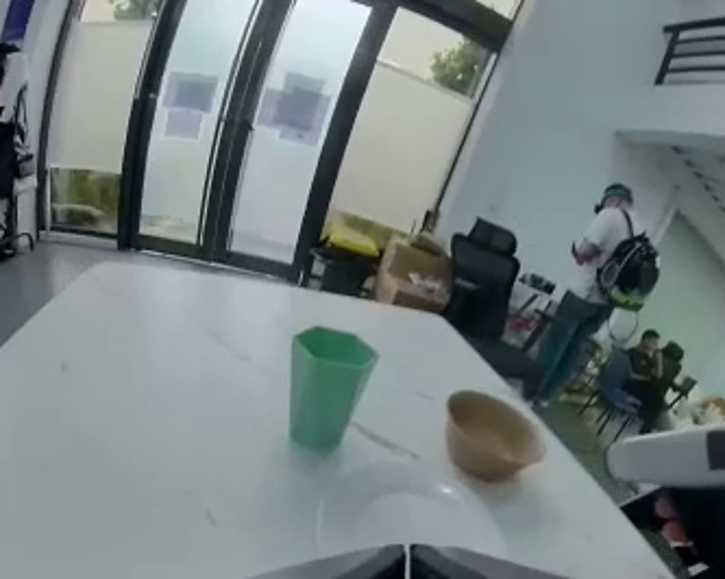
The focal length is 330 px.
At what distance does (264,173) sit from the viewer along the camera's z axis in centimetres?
275.6

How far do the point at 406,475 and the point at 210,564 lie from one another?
0.582ft

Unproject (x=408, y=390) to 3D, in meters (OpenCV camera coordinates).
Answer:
(0.058, 0.130, 0.408)

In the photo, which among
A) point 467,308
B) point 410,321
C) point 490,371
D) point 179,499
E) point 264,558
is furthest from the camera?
point 467,308

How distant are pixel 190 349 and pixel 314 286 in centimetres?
268.3

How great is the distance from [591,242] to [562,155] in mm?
1214

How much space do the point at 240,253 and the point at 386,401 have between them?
2803mm

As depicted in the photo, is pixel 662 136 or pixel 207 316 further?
pixel 662 136

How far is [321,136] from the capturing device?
8.875 ft

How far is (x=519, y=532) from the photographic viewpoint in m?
0.218

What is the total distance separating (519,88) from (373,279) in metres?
1.958

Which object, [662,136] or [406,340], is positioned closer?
[406,340]

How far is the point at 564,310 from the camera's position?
198.3 cm

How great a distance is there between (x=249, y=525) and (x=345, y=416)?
0.117m

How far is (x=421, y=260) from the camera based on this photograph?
2448 millimetres

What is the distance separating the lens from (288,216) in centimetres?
289.0

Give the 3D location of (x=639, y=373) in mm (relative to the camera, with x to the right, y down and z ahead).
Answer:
(3199, 788, 2952)

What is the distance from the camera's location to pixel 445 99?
2686 mm

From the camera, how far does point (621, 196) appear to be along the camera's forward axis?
1.810 meters

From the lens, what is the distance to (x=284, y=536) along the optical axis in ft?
0.597

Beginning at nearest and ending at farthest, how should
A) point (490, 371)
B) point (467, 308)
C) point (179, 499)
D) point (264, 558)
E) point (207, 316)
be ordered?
point (264, 558), point (179, 499), point (207, 316), point (490, 371), point (467, 308)

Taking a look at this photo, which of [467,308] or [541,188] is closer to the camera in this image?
[467,308]

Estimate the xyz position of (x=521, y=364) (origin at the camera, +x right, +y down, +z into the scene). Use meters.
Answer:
(0.878, 0.385, 1.652)
